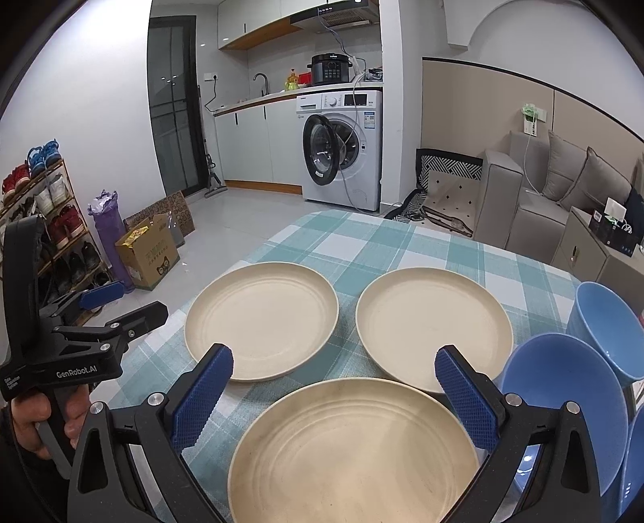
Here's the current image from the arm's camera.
At which pixel can you see the checked desk, and how far away, in inches? (362, 241), 18 in
Distance from camera to the spot at pixel (173, 168) minus distance to the spot at pixel (230, 241): what is it? Roughly is fine. around 16 in
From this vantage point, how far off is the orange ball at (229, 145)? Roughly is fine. orange ball not found
